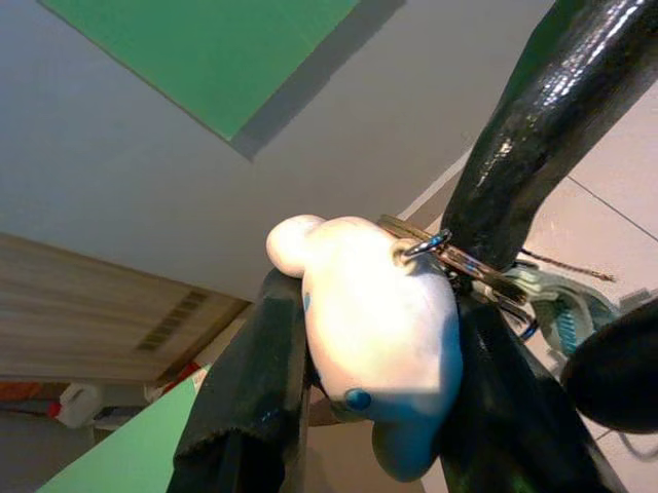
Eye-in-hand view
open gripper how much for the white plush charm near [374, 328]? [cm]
roughly 2.5 centimetres

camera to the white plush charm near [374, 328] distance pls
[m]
roughly 0.063 metres

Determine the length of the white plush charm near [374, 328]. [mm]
roughly 42 millimetres

